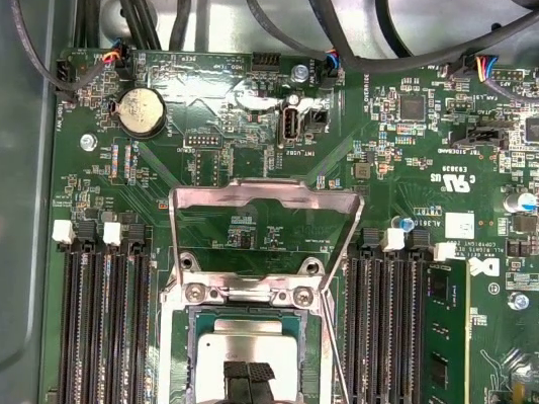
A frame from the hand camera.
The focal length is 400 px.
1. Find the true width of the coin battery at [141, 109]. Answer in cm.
2.2
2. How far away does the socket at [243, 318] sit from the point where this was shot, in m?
0.171
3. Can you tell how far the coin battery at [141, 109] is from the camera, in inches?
6.9
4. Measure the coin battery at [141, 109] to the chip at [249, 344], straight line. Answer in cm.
11.1
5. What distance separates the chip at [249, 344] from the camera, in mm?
168
